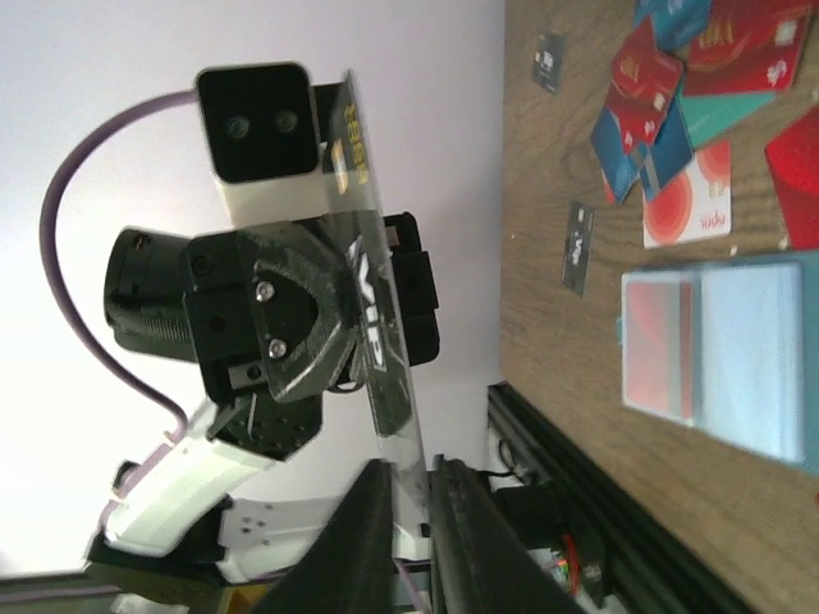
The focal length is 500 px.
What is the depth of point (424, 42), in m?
0.732
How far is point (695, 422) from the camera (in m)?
0.302
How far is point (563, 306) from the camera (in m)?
0.516
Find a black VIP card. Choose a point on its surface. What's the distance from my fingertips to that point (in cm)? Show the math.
Where the fingertips would meet: pixel (415, 487), depth: about 9.5 cm
Black VIP card: pixel (581, 216), depth: about 47.1 cm
Ahead = object depth - fingertip depth = 47.1 - 9.5 = 37.6 cm
Right of the fingertips: about 16.3 cm
Down from the fingertips: about -12.0 cm
Straight-line distance = sqrt(ahead^2 + right^2 + down^2) = sqrt(37.6^2 + 16.3^2 + (-12.0)^2) = 42.7 cm
